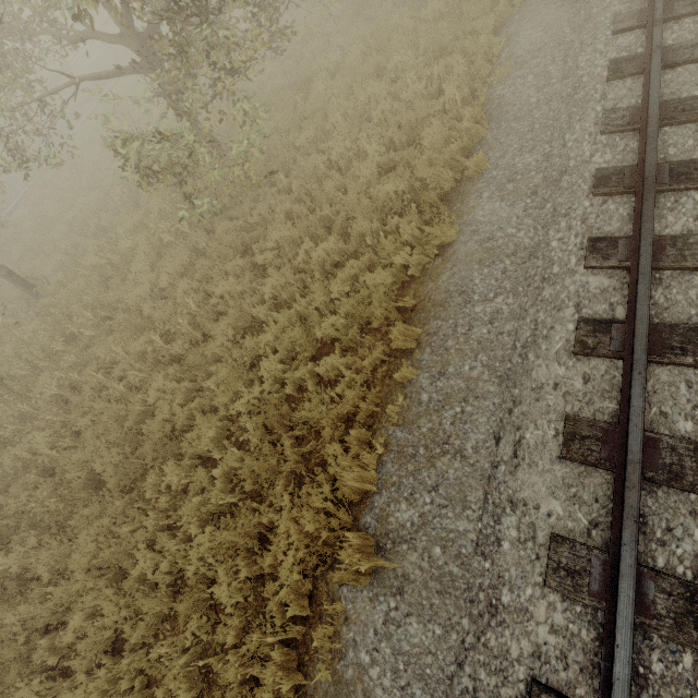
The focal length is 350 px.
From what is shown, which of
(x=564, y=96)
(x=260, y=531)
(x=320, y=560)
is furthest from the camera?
(x=564, y=96)

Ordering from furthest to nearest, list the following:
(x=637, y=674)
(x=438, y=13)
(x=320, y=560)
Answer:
(x=438, y=13) > (x=320, y=560) > (x=637, y=674)

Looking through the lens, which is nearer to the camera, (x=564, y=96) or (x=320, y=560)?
(x=320, y=560)

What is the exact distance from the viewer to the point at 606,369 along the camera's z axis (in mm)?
3314

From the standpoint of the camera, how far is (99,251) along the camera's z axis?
32.5 feet

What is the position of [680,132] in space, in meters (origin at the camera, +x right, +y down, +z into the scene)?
(3.84, -2.51, 4.05)

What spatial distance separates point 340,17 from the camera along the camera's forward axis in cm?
1051

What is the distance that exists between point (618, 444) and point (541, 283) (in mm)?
1878

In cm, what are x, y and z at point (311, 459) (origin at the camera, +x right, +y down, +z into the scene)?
(-53, 155, 490)

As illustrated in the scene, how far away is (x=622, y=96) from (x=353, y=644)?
284 inches

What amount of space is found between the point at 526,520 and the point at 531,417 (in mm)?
941

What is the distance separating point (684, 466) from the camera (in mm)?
2764

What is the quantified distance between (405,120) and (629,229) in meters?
4.53

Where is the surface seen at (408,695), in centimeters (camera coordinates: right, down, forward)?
(51, 297, 299)

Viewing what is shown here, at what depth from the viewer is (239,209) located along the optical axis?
7.78 meters

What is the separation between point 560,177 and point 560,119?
1.21 metres

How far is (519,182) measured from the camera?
4.84 meters

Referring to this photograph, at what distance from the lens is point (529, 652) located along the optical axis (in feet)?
8.85

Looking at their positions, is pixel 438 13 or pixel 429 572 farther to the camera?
pixel 438 13

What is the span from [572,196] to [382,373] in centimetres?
324

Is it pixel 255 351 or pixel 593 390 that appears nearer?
pixel 593 390

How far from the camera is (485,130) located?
18.3ft

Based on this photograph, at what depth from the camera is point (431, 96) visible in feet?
23.7
